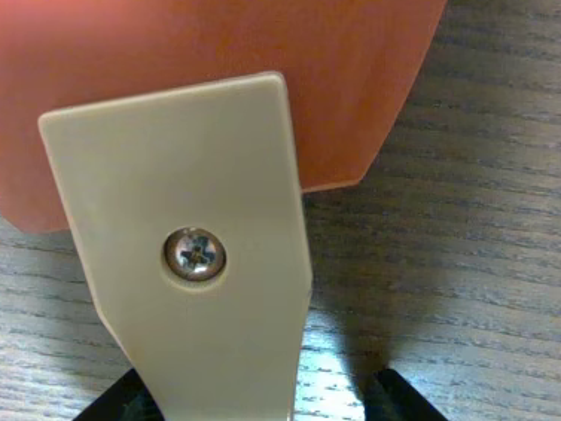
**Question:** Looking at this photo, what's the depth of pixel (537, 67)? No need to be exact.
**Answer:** 8 centimeters

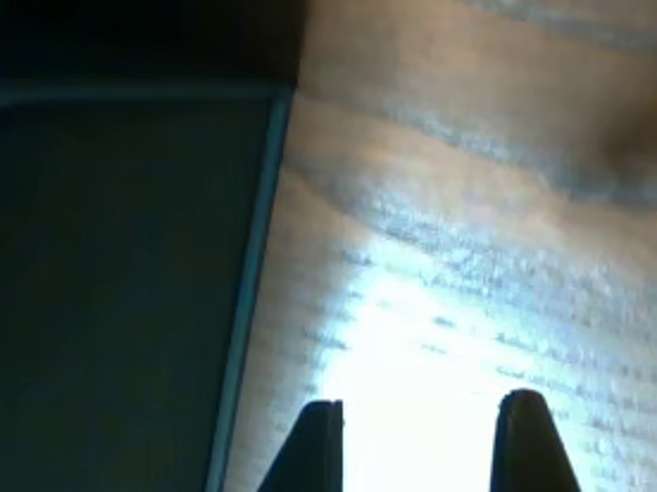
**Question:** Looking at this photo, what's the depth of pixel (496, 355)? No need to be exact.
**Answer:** 15 centimeters

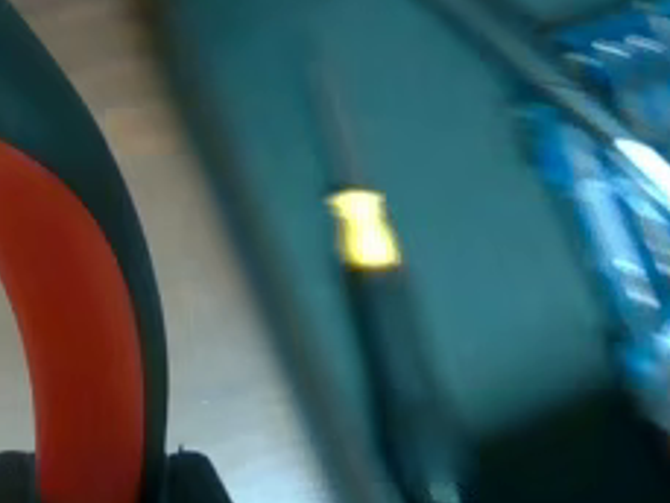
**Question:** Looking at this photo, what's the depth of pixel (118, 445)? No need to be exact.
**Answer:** 8 centimeters

